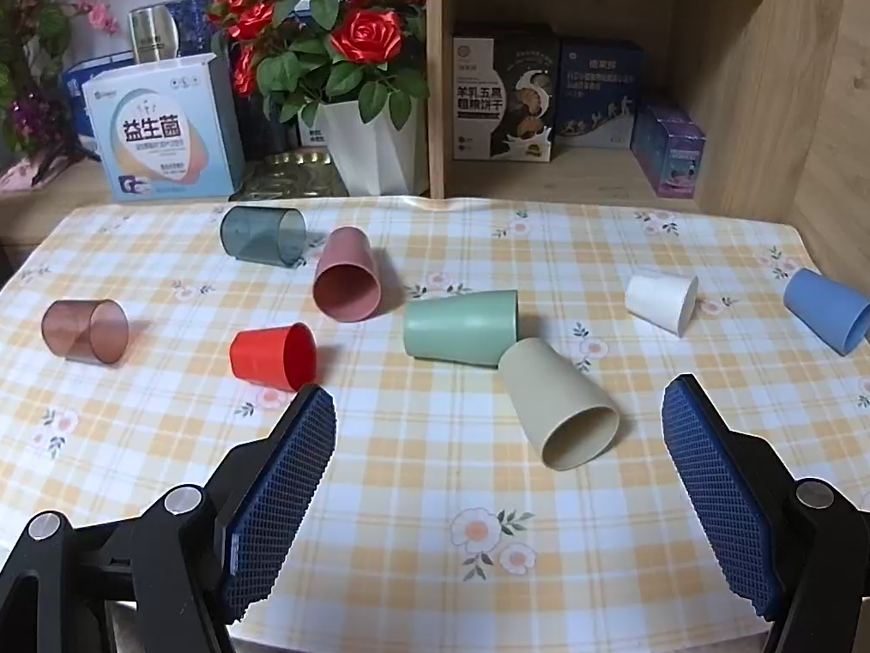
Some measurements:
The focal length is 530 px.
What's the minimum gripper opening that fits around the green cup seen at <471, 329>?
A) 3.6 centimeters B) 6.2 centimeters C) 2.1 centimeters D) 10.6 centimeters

B)

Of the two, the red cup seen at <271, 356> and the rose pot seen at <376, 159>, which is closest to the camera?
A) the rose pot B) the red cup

B)

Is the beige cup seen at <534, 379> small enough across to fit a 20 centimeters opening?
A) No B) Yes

B)

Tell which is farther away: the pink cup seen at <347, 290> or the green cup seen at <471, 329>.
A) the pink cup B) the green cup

A)

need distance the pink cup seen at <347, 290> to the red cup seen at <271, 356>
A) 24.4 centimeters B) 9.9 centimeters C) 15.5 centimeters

C)

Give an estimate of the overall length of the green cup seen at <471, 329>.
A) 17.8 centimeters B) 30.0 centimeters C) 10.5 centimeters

C)

